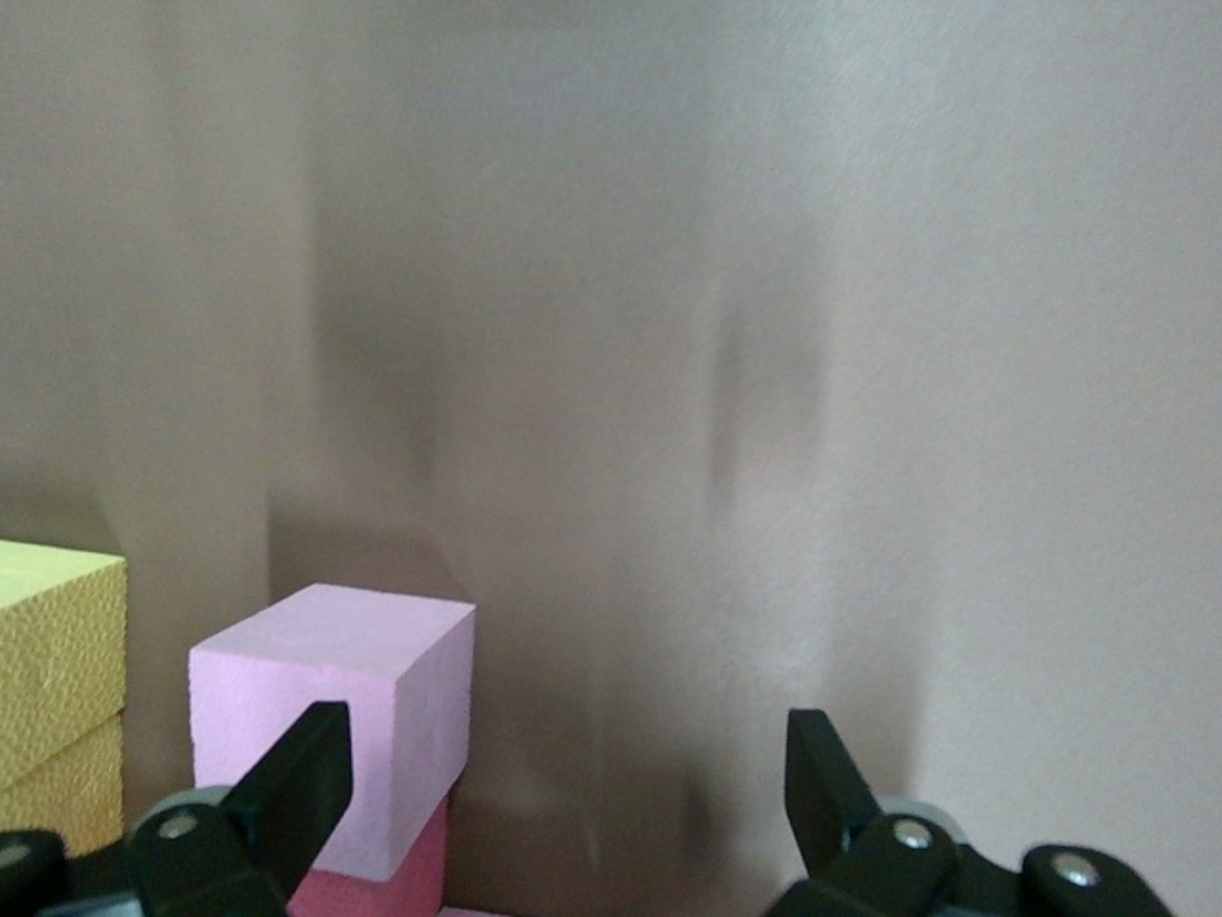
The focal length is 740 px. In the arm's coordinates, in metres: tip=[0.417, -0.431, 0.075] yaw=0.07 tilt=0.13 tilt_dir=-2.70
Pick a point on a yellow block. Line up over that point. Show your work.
Yellow block: pixel (62, 597)
Spot straight below the gripper: (616, 620)
Gap right in the picture ≈ -0.179 m
Gap up in the picture ≈ 0.013 m
Picture right, in the arm's axes = (cos(yaw), sin(yaw)) = (cos(0.07), sin(0.07)) = (0.998, 0.070)
Picture up, in the arm's axes = (-sin(yaw), cos(yaw)) = (-0.070, 0.998)
Move = gap right × picture right + gap up × picture up = -0.179 × (0.998, 0.070) + 0.013 × (-0.070, 0.998) = (-0.180, 0.000) m
New position = tip + move = (0.417, -0.431) + (-0.180, 0.000) = (0.237, -0.431) m
Distance to move = √((-0.180)² + 0.000²) = 0.180 m
Lined up already (within 0.02 m)? 0.180 ≥ 0.02, so no
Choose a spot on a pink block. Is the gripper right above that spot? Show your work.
Pink block: pixel (388, 654)
Spot straight below the gripper: (616, 620)
Gap right in the picture ≈ -0.059 m
Gap up in the picture ≈ 0.005 m (measured parallel to the ground, though from here the point appears below the landing spot)
Picture right, in the arm's axes = (cos(yaw), sin(yaw)) = (cos(0.07), sin(0.07)) = (0.998, 0.070)
Picture up, in the arm's axes = (-sin(yaw), cos(yaw)) = (-0.070, 0.998)
Move = gap right × picture right + gap up × picture up = -0.059 × (0.998, 0.070) + 0.005 × (-0.070, 0.998) = (-0.059, 0.001) m
New position = tip + move = (0.417, -0.431) + (-0.059, 0.001) = (0.358, -0.430) m
Distance to move = √((-0.059)² + 0.001²) = 0.059 m
Lined up (within 0.02 m)? 0.059 ≥ 0.02, so no
